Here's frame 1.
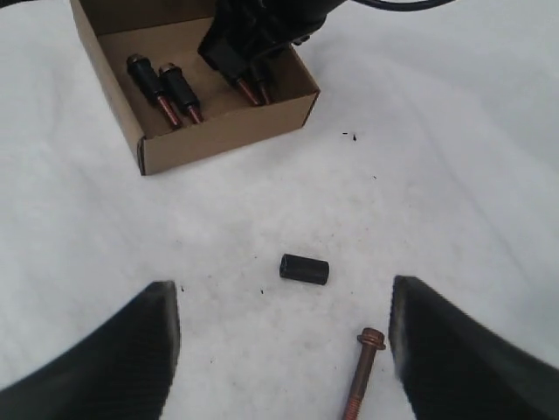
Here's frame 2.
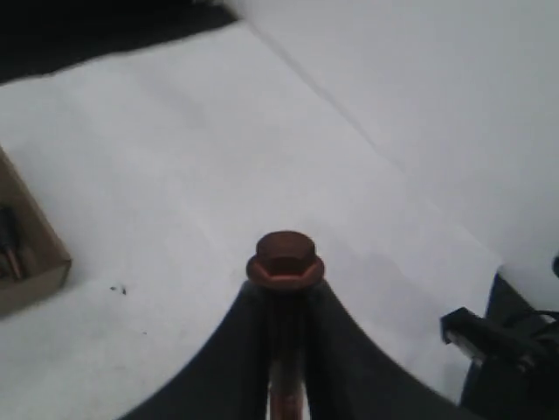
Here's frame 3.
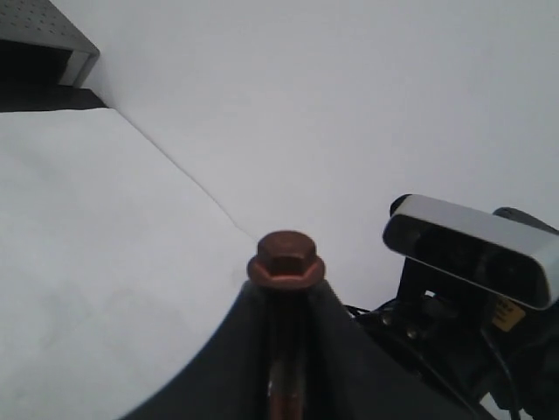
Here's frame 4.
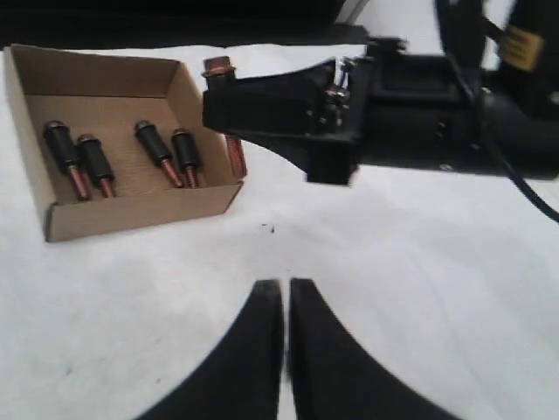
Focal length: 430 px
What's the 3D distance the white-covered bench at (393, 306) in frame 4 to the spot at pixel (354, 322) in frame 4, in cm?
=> Roughly 5.5 centimeters.
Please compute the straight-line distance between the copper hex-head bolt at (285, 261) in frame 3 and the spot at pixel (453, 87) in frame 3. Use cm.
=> Roughly 55.3 centimeters.
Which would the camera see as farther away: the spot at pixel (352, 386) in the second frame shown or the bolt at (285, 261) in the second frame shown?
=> The bolt at (285, 261) in the second frame shown.
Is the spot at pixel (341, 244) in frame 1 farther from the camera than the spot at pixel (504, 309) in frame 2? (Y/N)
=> N.
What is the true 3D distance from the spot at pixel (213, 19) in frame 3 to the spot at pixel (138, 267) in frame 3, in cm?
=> Roughly 39.9 centimeters.
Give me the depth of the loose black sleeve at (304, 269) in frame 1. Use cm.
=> Roughly 30.7 centimeters.
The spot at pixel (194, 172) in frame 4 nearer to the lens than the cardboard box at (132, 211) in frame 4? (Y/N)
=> N.
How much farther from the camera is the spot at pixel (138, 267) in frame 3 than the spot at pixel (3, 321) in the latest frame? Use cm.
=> 26.1 centimeters.
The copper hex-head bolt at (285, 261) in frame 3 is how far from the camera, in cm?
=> Roughly 10.1 centimeters.
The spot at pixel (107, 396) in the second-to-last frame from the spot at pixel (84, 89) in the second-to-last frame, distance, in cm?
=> Roughly 57.4 centimeters.
